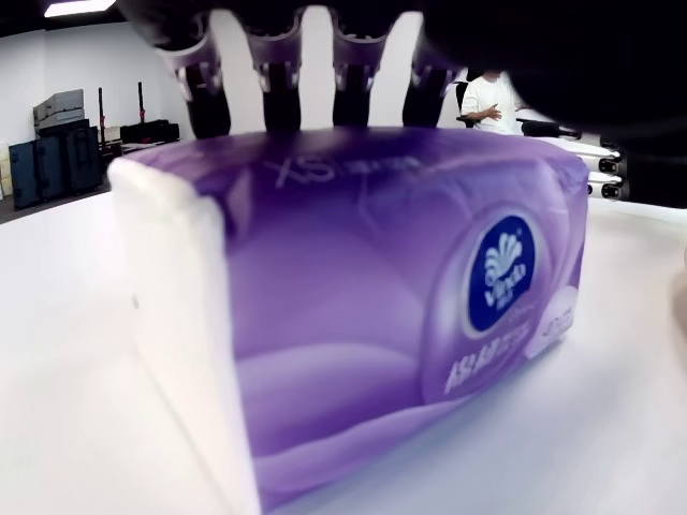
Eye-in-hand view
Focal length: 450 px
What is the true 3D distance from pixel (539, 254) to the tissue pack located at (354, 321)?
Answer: 5.8 cm
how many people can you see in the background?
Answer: just one
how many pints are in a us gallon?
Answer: there are 8 us pints in a us gallon.
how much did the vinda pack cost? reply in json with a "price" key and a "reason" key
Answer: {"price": null, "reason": "can't tell the cost from a photo"}
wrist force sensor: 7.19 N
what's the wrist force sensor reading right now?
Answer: 7.19 N
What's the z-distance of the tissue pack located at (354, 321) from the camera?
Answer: 7.2 cm
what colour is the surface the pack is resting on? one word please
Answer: white
